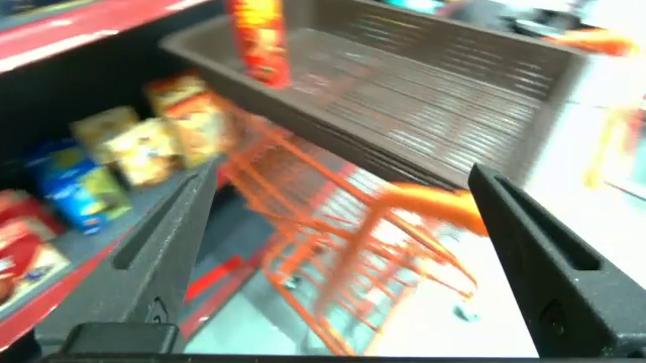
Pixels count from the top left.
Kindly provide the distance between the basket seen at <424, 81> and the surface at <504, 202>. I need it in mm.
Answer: 481 millimetres.
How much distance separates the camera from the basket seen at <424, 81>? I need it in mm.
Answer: 535 millimetres.
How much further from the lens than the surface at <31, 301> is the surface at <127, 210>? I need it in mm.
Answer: 112 millimetres.
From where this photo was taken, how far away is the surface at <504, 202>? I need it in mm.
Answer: 100 millimetres.
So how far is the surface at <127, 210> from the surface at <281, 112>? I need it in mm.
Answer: 441 millimetres.
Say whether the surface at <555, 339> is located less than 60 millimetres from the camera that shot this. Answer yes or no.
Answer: No.
